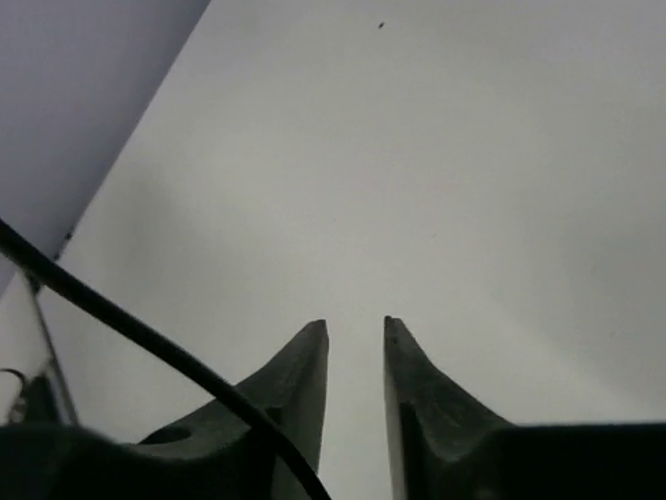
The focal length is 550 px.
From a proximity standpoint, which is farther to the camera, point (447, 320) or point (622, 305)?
point (447, 320)

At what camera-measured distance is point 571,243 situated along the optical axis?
25.2cm

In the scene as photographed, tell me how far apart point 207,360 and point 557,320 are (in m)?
0.260

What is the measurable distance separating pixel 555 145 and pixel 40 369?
0.541 meters

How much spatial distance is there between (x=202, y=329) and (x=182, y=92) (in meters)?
0.277

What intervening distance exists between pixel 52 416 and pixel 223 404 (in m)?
0.508

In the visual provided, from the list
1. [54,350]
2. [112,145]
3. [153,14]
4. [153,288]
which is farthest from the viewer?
[112,145]

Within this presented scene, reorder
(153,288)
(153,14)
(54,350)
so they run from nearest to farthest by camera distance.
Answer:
(153,288)
(54,350)
(153,14)

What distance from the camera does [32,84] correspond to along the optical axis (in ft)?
2.034

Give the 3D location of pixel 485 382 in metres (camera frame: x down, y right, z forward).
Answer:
(0.064, 0.074, 0.259)

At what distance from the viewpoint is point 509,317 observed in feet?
0.857

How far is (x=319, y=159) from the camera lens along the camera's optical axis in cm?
39.6

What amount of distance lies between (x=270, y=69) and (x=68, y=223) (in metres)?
0.384

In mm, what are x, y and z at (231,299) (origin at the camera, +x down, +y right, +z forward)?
(37, -75, 411)

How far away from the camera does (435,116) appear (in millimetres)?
336

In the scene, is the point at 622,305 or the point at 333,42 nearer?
the point at 622,305

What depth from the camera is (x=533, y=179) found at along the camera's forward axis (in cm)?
27.7

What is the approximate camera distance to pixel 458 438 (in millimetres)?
70

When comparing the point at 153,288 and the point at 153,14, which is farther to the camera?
the point at 153,14

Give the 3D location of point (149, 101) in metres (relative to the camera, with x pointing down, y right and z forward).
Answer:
(-0.183, -0.225, 0.689)

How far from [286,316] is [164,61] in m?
0.442

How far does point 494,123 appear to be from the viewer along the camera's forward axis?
0.998 feet

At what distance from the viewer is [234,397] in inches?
3.61
